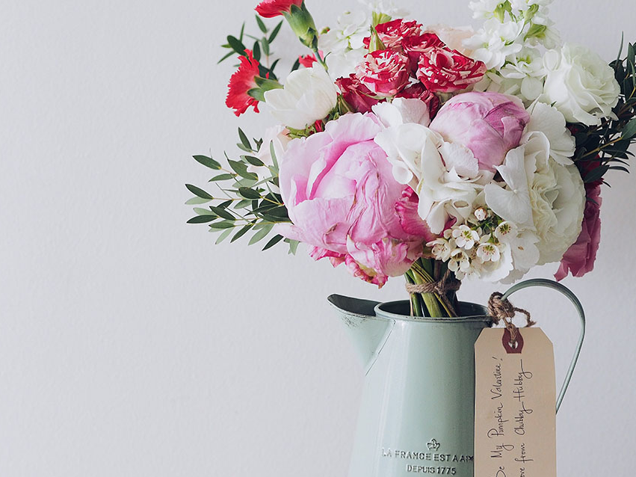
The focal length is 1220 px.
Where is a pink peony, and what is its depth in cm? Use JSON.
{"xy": [348, 200], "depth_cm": 81.1}
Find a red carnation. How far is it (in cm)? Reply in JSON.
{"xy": [448, 70], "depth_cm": 82.9}
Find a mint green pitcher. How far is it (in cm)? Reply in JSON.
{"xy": [420, 451], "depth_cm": 89.1}
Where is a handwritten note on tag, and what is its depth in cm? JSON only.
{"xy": [515, 421], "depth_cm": 88.8}
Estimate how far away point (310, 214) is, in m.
0.816
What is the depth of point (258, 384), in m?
1.174
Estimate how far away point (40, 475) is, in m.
1.192
